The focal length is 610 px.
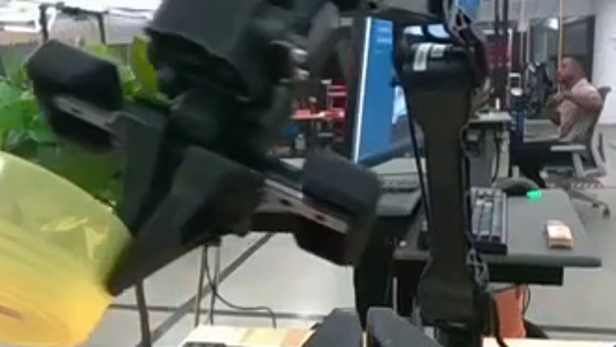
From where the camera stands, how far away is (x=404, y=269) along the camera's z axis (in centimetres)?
112.7

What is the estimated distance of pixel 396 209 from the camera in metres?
1.152

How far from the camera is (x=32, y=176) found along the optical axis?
23.8 centimetres

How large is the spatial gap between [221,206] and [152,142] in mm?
44

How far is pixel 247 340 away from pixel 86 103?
63.7 cm

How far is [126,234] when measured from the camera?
27.0 cm

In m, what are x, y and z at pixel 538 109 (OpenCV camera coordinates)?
(1.682, -0.462, 4.462)

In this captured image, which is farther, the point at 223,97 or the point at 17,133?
the point at 17,133

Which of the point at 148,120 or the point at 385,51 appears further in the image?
the point at 385,51

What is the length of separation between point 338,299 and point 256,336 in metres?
2.437

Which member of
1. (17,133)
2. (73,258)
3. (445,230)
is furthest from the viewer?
(445,230)

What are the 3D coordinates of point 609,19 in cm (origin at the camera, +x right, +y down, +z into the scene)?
(236.4, -119.8, 483.9)

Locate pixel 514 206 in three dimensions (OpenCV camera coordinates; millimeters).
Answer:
(485, 79, 1419)

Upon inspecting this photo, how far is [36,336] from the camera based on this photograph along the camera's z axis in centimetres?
26.3

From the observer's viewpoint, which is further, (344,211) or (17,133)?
(17,133)

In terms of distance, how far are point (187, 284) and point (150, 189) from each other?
351.2cm

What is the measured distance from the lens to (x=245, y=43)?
10.29 inches

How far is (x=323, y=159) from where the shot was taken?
0.285 meters

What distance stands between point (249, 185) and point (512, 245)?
0.935m

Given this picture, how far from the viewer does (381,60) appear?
1049 millimetres

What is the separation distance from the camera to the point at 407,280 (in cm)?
112.9

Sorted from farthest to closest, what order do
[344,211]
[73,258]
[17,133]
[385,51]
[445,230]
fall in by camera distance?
1. [385,51]
2. [445,230]
3. [17,133]
4. [344,211]
5. [73,258]

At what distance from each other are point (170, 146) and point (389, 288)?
3.042ft
